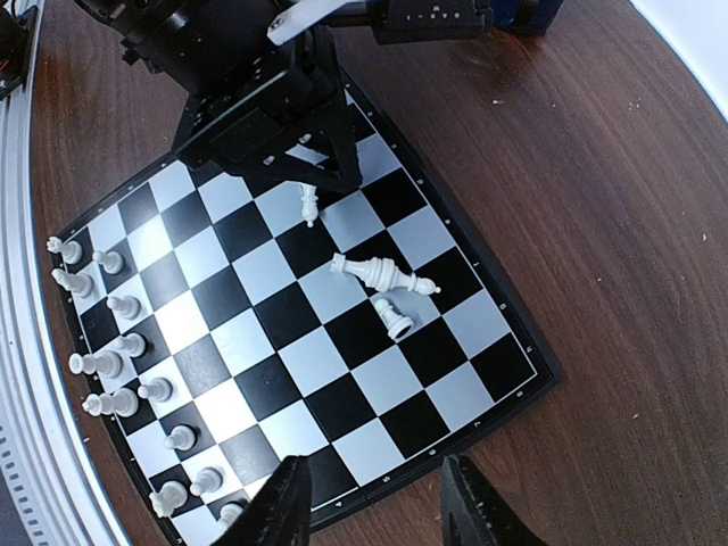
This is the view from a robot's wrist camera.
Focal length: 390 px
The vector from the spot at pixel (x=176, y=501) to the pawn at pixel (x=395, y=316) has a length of 18.1 cm.
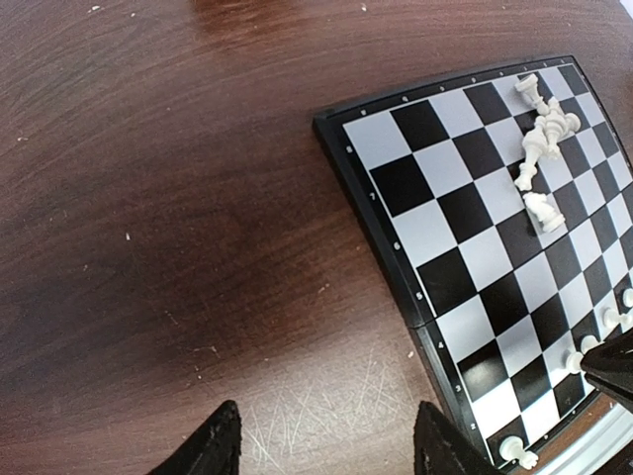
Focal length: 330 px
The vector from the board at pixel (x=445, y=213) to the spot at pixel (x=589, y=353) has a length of 13.7 cm.
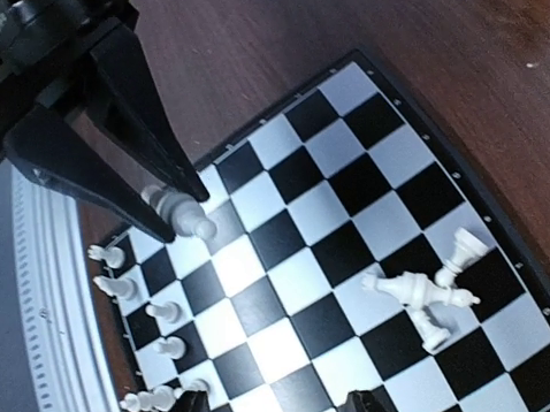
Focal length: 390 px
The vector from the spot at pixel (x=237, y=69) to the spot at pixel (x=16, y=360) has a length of 40.5 cm.
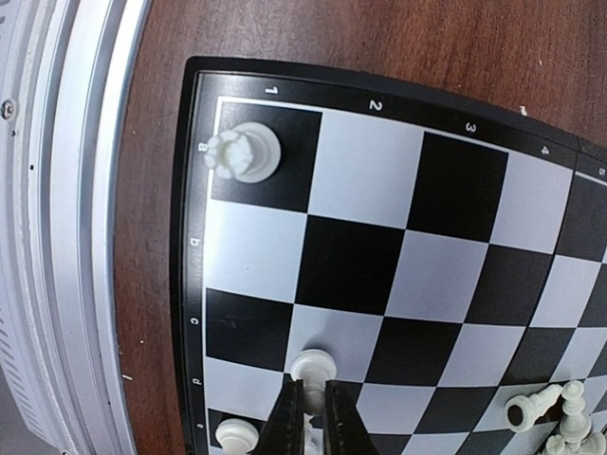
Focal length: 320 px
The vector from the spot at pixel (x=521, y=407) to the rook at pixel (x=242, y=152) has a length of 15.1 cm.
